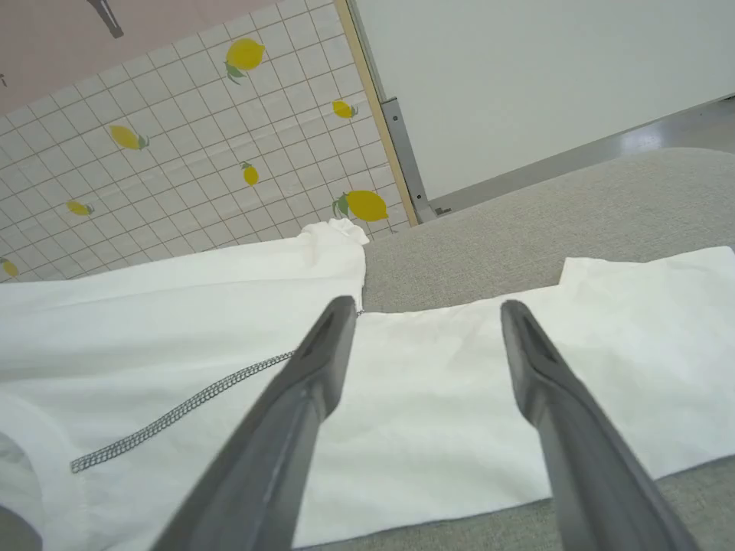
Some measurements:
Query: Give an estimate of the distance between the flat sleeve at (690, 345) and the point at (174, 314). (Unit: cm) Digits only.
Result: 30.9
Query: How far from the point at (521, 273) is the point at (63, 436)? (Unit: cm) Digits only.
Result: 30.8
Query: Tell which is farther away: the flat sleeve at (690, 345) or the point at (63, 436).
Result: point at (63, 436)
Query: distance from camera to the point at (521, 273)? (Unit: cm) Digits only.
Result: 27.0
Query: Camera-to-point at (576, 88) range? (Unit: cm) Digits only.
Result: 93.4
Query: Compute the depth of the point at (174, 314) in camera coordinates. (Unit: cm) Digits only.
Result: 26.5
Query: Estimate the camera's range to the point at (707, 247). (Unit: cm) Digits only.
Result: 23.2
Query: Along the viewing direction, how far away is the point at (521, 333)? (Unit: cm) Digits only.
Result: 9.2
